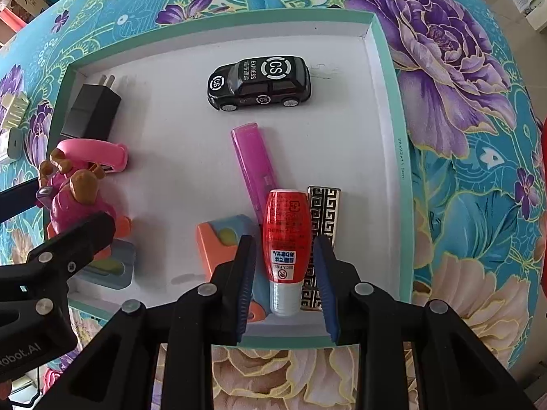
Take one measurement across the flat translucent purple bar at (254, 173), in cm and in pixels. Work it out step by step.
Actual span ≈ 2.0 cm
Opposite edges: (243, 177), (273, 168)
Span in the image = √((273 − 243)² + (177 − 168)²) = 31 px
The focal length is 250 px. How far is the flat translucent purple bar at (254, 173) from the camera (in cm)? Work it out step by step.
Depth = focal length × actual span ÷ span in the image = 250 × 2.0 ÷ 31 = 16.1 cm
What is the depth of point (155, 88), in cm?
18.2
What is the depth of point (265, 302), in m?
0.141
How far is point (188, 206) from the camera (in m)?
0.169
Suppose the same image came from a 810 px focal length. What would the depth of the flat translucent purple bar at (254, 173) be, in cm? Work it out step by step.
Depth = focal length × actual span ÷ span in the image = 810 × 2.0 ÷ 31 = 52.3 cm
